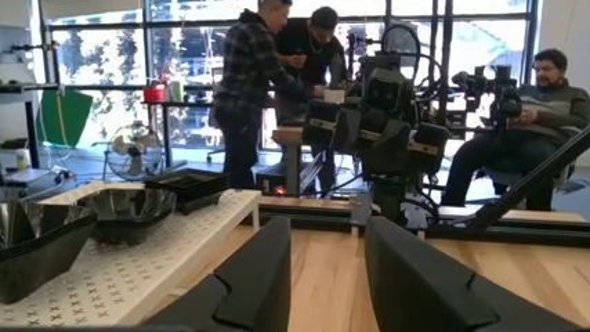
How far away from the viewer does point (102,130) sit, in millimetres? 4659
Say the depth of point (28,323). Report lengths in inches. 9.5
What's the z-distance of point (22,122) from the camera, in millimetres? 4249
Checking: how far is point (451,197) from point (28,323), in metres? 2.981
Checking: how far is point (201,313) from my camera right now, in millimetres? 61
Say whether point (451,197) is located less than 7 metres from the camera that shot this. yep
